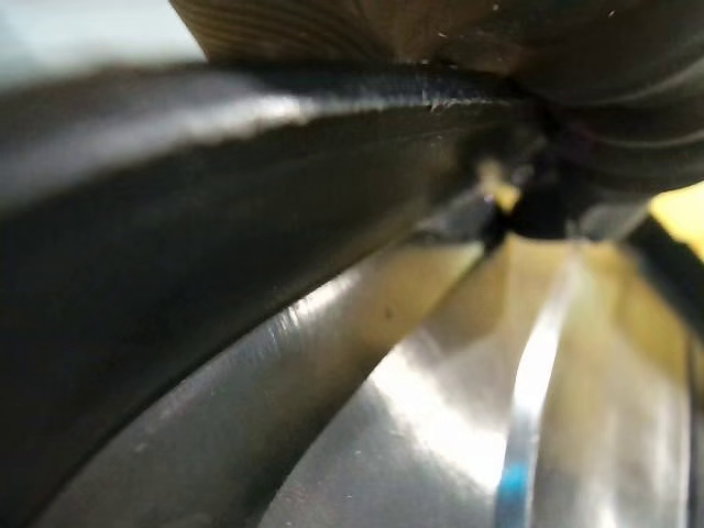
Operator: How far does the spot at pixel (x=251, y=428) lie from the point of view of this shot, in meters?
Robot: Somewhere near 0.087 m.
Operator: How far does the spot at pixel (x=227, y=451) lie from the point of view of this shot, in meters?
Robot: Somewhere near 0.083 m.
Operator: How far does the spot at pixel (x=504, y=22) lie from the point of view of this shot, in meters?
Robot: Somewhere near 0.064 m.
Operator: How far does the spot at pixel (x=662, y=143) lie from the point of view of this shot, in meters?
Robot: Somewhere near 0.069 m.
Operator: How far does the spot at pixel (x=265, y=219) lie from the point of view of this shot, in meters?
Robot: Somewhere near 0.064 m.
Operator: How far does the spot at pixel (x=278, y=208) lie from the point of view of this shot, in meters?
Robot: Somewhere near 0.064 m.
